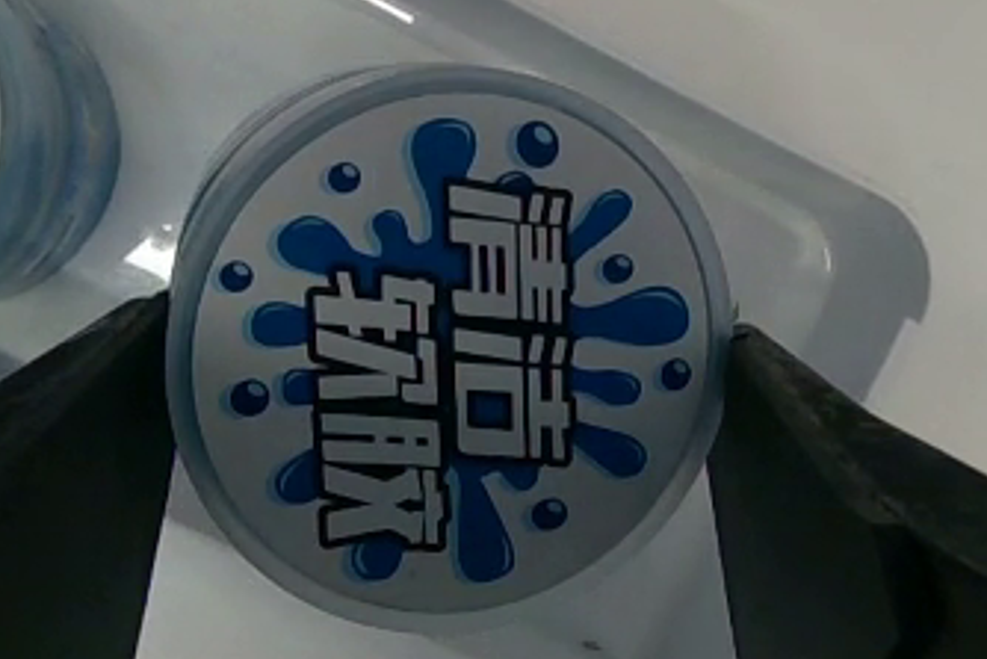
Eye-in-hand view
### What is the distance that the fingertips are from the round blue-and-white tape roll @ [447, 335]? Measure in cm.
2.4

